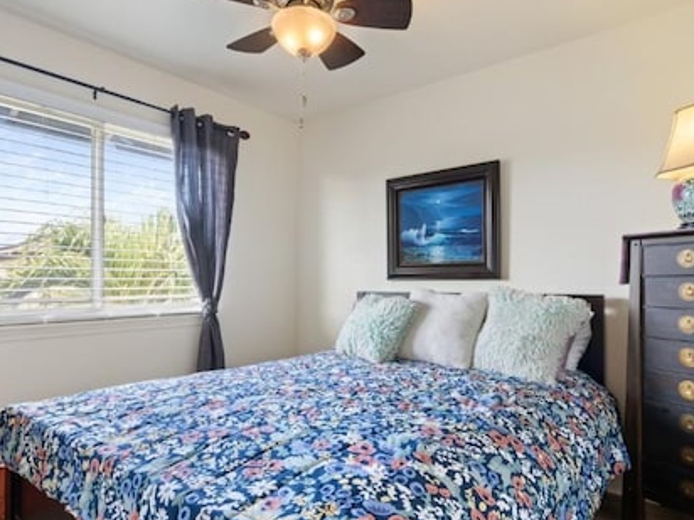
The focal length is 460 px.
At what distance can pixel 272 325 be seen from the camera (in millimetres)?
3716

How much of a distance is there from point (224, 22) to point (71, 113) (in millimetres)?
1025

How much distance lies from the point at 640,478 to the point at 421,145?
231 centimetres

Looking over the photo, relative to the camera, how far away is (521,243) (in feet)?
9.18

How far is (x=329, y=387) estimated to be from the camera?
1986 millimetres

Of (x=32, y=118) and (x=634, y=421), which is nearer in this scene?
(x=634, y=421)

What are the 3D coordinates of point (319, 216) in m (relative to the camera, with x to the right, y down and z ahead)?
(-0.23, -0.35, 3.84)

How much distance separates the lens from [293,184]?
398 cm

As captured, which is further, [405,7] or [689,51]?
[689,51]

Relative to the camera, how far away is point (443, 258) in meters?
3.10

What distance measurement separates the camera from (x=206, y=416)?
61.7 inches

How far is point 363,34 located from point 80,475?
94.8 inches

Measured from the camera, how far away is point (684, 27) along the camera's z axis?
232 centimetres

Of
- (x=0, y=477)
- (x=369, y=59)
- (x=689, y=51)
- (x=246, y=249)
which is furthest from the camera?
(x=246, y=249)

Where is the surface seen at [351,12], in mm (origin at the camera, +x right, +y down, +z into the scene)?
(18, -998, 1926)

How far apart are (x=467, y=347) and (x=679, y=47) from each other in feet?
5.93

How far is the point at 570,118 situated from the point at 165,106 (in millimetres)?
2490

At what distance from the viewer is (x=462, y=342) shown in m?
2.44

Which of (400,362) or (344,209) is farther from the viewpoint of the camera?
(344,209)

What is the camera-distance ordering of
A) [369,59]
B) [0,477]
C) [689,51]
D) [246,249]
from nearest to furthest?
[0,477]
[689,51]
[369,59]
[246,249]

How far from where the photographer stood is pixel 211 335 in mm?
3160

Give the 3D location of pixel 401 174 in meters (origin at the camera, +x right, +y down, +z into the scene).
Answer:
(0.39, -0.61, 3.36)

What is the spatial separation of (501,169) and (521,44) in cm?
69
